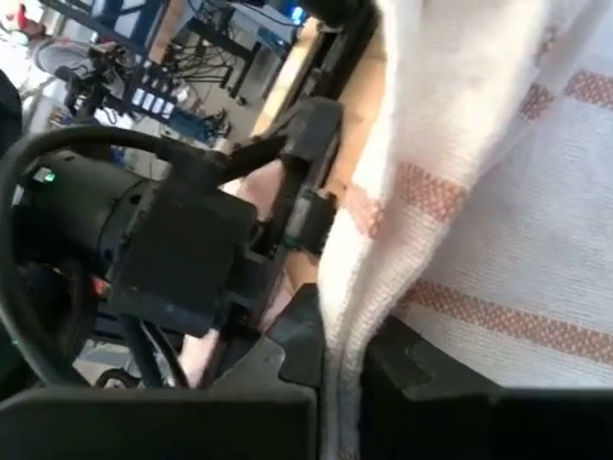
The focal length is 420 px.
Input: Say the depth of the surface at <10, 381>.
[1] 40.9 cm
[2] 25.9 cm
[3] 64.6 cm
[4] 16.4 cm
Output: 4
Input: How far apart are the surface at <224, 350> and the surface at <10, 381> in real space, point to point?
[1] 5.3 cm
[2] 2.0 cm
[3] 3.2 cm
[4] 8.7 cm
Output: 4
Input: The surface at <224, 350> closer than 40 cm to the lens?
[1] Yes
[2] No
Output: 1
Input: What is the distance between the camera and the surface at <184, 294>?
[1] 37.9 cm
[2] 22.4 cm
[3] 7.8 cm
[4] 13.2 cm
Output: 4
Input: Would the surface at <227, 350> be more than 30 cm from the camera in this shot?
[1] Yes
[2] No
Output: 2
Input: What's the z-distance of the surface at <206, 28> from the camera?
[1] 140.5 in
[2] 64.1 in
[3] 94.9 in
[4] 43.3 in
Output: 3
